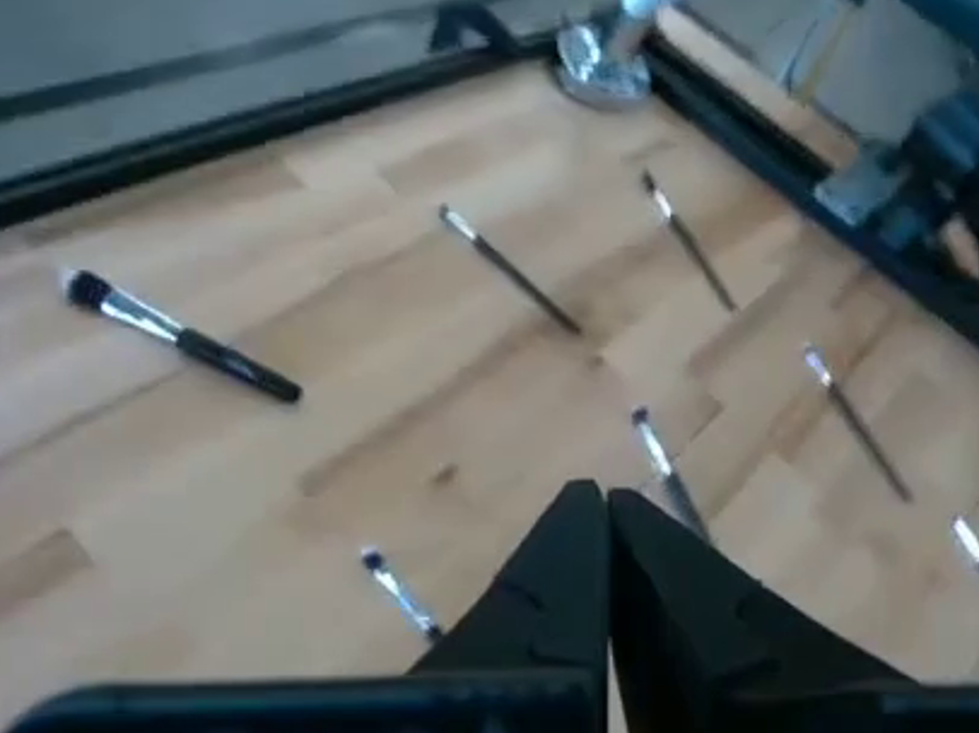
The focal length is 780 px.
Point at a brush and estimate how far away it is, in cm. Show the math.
Location: (92, 292)
Opposite edges: (60, 277), (300, 397)
Apparent size = sqrt((300 - 60)^2 + (397 - 277)^2) = 268 px
Real size ≈ 14.9 cm
Distance from the camera = focal length * real size / apparent size = 780 * 14.9 / 268 = 43.4 cm
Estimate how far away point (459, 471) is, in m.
0.449
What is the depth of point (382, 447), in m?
0.443
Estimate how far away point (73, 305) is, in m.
0.431
